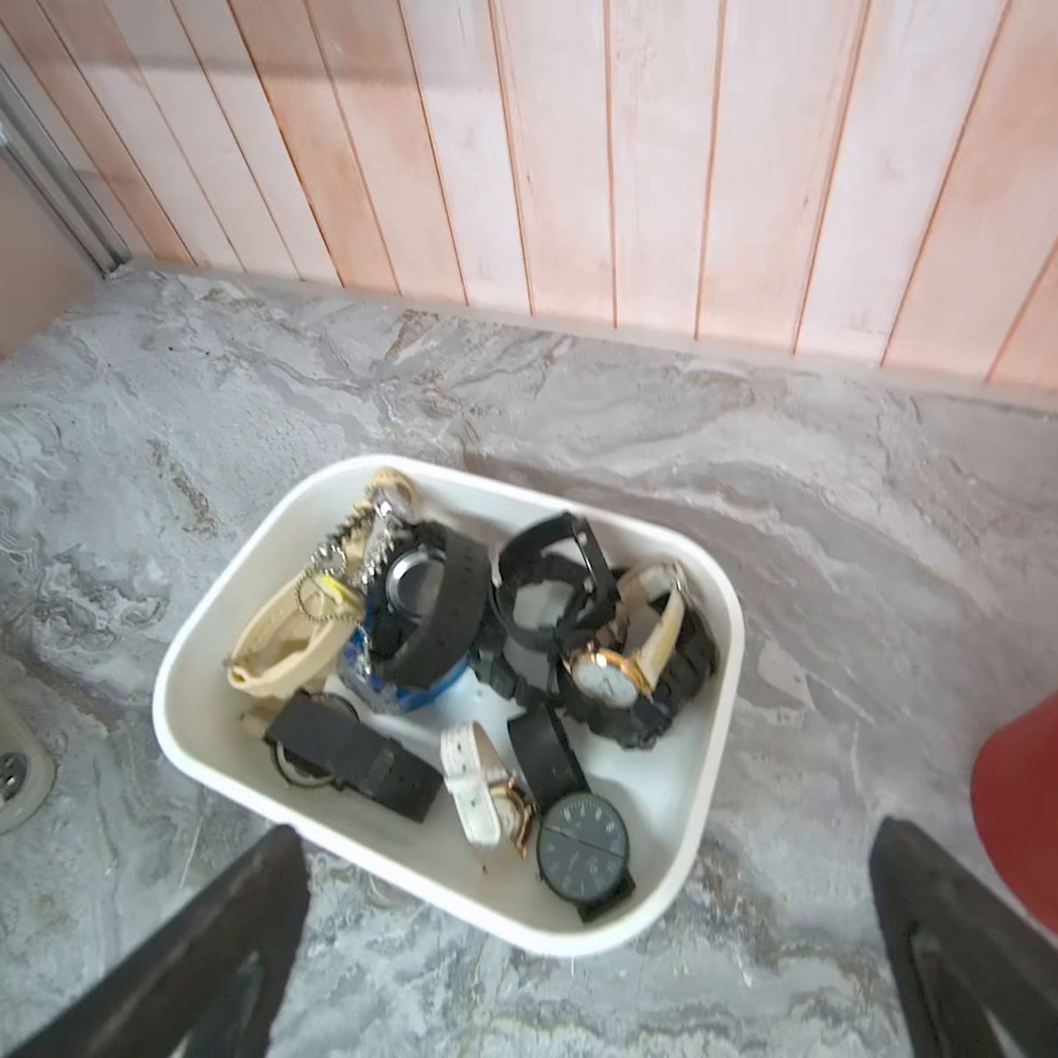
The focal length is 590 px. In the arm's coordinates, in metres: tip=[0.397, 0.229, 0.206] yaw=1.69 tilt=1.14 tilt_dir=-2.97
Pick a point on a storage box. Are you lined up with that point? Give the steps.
Storage box: at (658, 784)
Where the gripper would land if lowered straight down: (648, 963)
Gap right in the picture ≈ 0.008 m
Gap up in the picture ≈ 0.065 m
Picture right, in the arm's axes = (cos(yaw), sin(yaw)) = (cos(1.69), sin(1.69)) = (-0.119, 0.993)
Picture up, in the arm's axes = (-sin(yaw), cos(yaw)) = (-0.993, -0.119)
Move = gap right × picture right + gap up × picture up = 0.008 × (-0.119, 0.993) + 0.065 × (-0.993, -0.119) = (-0.065, 0.000) m
New position = tip + move = (0.397, 0.229) + (-0.065, 0.000) = (0.332, 0.229) m
Length of the move = √((-0.065)² + 0.000²) = 0.065 m
Lined up (within 0.02 m)? 0.065 ≥ 0.02, so no
